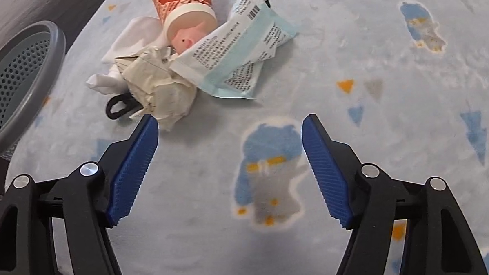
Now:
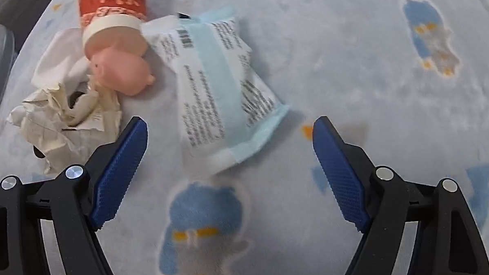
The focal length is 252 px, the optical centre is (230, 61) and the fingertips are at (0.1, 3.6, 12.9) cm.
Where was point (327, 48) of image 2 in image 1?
[348, 34]
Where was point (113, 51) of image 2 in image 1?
[196, 30]
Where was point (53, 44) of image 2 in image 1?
[129, 28]
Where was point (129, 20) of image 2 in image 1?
[207, 8]
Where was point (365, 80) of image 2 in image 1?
[377, 53]
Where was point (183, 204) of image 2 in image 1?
[254, 141]
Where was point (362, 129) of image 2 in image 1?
[378, 83]
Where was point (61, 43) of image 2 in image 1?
[136, 28]
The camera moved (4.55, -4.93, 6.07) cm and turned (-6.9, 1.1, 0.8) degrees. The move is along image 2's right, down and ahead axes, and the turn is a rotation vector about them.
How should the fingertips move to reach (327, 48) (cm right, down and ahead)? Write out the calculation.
In image 1: (348, 34)
Lens distortion: large, but it mostly cancels out here
Without the rotation = (348, 34) rotated by (6.9, -1.1, -0.8) degrees = (344, 1)
Shift in y = 1 - 48 = -47 px
Pixels from centre = 1 - 61 = -60 px
Depth = (focal length * move down - pixels from centre * move ahead) / shift = (252 * (-4.93) - (-60) * 6.07) / (-47) = (-1242.36 - (-364.2)) / (-47) = -878.16 / (-47) = 18.7 cm
Right of the camera ≈ 7.6 cm
Down from the camera ≈ -1.1 cm
Offset = (right, down, depth) - fingertips = (7.6, -1.1, 18.7) - (0.1, 3.6, 12.9) = (7.5, -4.7, 5.8) cm
Would closing now pinch that exact spot? no
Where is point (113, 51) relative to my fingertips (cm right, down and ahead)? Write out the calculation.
In image 1: (196, 30)
Lens distortion: too large to triangulate
Estimated depth ≈ 16.6 cm
Right of the camera ≈ -8.4 cm
Down from the camera ≈ -0.7 cm
Offset = (right, down, depth) - fingertips = (-8.4, -0.7, 16.6) - (0.1, 3.6, 12.9) = (-8.5, -4.3, 3.7) cm
Would closing now pinch that exact spot? no
